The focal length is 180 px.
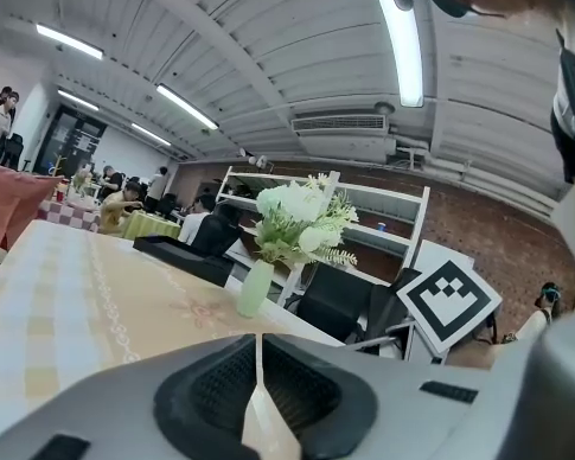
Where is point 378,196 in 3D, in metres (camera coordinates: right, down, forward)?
(0.951, -0.358, 1.817)

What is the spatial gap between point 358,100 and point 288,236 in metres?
2.380

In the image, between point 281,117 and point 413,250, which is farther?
point 281,117

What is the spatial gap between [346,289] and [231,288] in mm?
1166

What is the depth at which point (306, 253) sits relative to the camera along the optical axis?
0.310 m

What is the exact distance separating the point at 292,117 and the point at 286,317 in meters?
2.816

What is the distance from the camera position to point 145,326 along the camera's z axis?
168mm

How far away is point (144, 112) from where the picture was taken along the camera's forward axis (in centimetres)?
323.9

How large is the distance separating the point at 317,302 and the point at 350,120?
206.6cm

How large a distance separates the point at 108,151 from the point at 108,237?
6.124 meters

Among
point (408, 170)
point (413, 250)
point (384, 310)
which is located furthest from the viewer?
point (408, 170)

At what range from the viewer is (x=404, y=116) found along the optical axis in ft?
5.963

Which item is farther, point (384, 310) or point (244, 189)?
point (244, 189)

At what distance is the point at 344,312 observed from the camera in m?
1.314

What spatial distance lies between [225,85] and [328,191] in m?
2.198

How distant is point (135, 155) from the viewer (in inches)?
158.79

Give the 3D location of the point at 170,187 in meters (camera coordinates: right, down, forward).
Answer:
(-3.843, -1.501, 5.155)

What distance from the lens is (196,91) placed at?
8.017ft

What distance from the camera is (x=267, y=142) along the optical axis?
358.6 centimetres

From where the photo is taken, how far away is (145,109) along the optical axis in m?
3.128

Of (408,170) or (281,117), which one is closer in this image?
(408,170)

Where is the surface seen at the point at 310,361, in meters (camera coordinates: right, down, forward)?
(0.012, 0.059, 0.070)

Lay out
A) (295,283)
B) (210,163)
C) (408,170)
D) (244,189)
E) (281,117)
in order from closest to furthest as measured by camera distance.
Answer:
(295,283), (408,170), (281,117), (244,189), (210,163)
